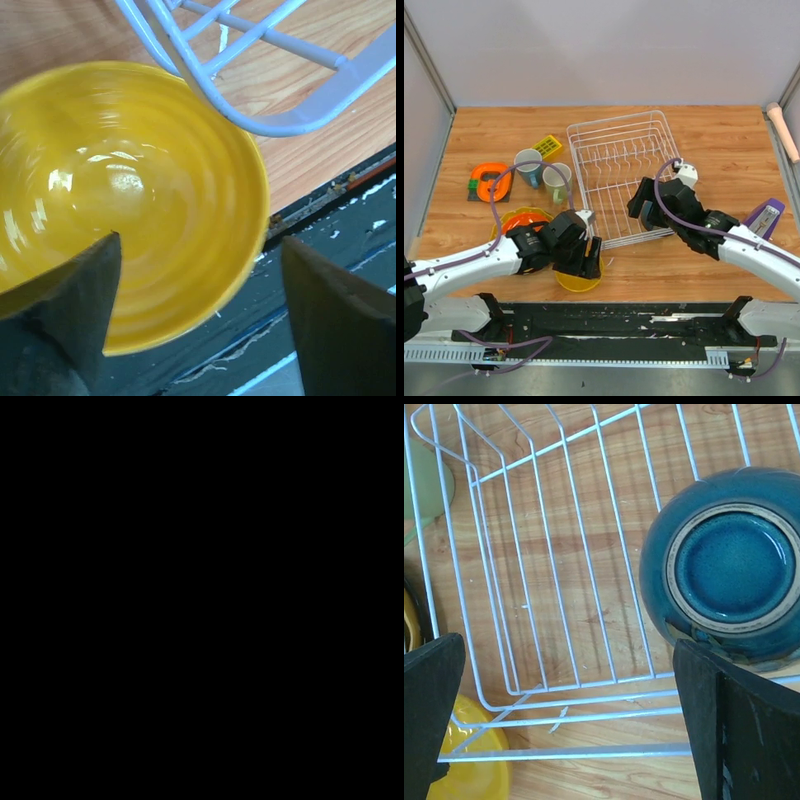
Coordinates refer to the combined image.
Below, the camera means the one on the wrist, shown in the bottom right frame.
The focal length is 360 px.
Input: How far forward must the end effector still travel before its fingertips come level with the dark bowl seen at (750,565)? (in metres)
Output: 0.034
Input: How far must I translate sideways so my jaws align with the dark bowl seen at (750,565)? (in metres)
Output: 0.083 to the right
